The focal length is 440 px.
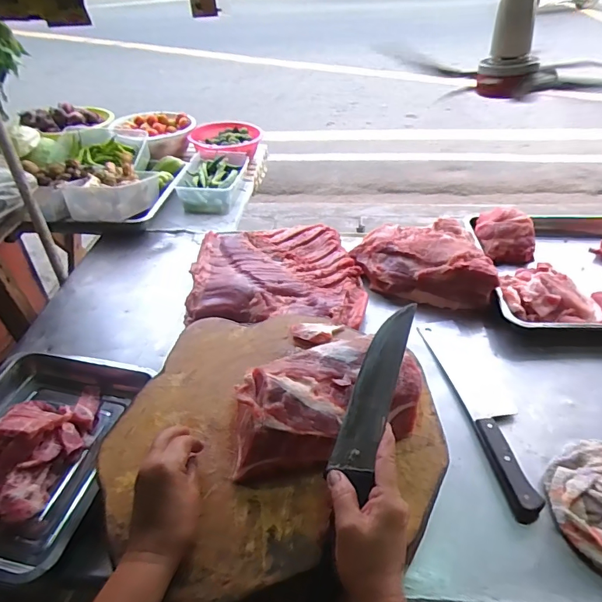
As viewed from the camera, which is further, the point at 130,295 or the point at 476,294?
the point at 130,295

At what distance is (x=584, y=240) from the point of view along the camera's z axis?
1022mm

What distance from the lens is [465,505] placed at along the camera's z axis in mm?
580

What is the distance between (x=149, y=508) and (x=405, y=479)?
0.902 feet

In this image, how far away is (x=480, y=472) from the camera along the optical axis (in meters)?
0.61

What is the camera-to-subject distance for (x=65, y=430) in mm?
608

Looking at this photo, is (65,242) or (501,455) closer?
(501,455)

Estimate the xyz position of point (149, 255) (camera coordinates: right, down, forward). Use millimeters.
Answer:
(-343, -104, 995)

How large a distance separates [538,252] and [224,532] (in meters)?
0.90

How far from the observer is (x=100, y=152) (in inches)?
50.56

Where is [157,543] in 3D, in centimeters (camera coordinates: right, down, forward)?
(-12.8, 21.7, 39.2)

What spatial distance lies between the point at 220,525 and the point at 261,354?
0.25 m

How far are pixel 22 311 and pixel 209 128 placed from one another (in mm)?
836

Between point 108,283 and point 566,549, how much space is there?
0.90 meters

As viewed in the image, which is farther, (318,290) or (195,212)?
(195,212)

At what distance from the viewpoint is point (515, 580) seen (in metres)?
0.51

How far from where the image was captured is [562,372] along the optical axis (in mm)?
755

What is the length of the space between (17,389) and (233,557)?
480mm

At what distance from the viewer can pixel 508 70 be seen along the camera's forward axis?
619mm

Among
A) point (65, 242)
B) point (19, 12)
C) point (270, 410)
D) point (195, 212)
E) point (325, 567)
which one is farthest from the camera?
point (65, 242)

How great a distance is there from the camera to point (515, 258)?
965 millimetres

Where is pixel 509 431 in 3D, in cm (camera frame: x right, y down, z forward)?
(31.7, 19.8, 66.8)

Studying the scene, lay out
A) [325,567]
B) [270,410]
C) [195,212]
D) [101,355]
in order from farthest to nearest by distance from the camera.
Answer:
[195,212] → [101,355] → [270,410] → [325,567]
